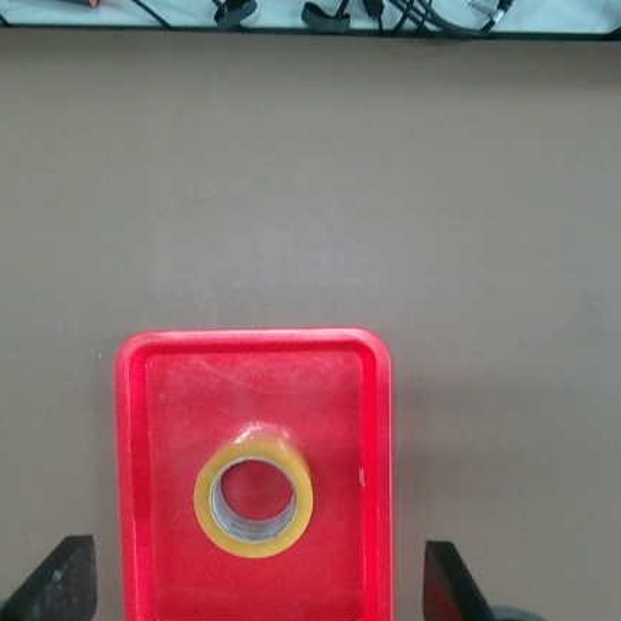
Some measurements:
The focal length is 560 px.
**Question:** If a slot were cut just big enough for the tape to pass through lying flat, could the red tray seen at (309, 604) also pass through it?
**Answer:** no

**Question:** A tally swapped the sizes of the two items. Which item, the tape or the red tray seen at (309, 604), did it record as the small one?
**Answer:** the red tray

